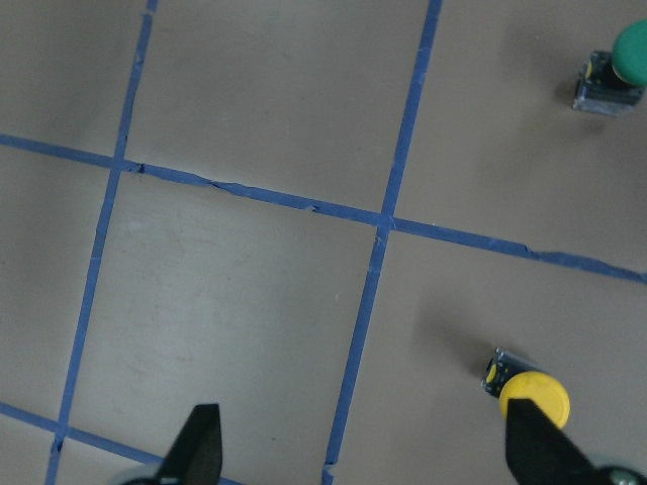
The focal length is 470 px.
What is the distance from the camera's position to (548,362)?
34.2 cm

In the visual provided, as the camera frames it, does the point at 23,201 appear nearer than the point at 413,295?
No

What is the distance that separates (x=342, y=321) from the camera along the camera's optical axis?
0.370 meters

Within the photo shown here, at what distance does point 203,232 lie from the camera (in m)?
0.392

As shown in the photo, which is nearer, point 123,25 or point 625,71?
point 625,71

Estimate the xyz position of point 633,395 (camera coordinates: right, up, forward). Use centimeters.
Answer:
(21.7, -11.1, 33.1)

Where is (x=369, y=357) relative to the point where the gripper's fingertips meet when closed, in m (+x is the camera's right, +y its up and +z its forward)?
(0.021, -0.032, 0.206)

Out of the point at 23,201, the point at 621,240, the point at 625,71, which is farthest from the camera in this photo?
the point at 23,201

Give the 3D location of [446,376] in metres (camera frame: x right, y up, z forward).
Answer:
(0.089, -0.104, 0.355)

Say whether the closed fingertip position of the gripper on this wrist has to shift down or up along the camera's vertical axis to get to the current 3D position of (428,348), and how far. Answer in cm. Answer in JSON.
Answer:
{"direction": "down", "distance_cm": 2.3}

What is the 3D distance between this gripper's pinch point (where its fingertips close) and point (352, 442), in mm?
231

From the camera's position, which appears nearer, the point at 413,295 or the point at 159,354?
the point at 413,295

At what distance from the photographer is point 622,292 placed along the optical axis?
1.093 feet

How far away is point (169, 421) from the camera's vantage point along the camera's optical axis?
396mm

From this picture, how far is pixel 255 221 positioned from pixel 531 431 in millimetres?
290

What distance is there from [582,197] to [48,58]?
0.467m

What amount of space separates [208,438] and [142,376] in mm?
305

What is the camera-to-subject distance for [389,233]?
36.4 centimetres

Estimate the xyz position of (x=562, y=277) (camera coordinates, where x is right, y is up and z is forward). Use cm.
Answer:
(17.0, -2.8, 34.1)

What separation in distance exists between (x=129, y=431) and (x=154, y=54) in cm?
32.7

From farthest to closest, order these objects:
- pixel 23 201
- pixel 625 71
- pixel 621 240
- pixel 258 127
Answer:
pixel 23 201 → pixel 258 127 → pixel 621 240 → pixel 625 71

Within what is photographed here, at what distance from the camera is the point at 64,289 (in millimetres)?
416

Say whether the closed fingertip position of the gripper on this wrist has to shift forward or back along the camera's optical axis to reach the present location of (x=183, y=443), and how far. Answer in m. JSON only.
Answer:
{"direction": "back", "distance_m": 0.039}

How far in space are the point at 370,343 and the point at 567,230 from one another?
0.168 m

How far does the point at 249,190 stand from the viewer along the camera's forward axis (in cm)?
38.5

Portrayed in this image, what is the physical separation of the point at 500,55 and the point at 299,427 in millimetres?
329

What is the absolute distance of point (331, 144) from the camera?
373 mm
